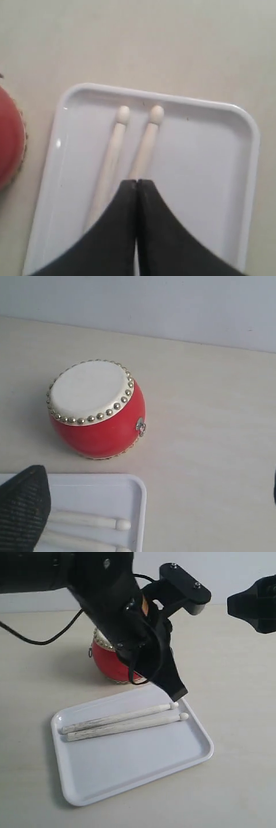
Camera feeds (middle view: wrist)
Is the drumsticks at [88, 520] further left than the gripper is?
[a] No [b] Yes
b
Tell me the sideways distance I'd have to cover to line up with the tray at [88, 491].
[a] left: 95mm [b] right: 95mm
a
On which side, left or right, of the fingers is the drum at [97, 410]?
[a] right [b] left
b
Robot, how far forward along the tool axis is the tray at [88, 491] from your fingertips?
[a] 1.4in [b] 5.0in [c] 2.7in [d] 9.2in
d
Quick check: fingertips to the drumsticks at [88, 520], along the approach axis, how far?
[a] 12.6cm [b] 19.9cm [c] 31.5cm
b
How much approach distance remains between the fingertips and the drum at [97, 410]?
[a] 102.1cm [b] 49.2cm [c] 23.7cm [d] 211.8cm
c
